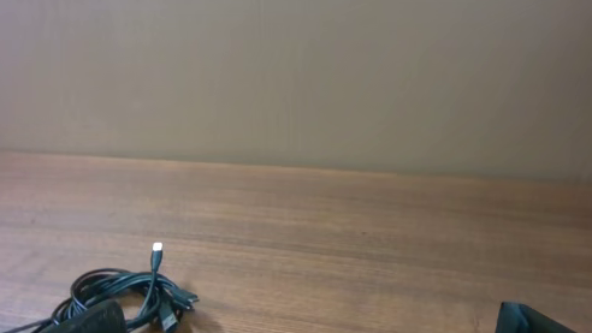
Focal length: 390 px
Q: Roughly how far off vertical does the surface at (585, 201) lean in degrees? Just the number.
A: 90
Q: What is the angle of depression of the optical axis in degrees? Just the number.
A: 23
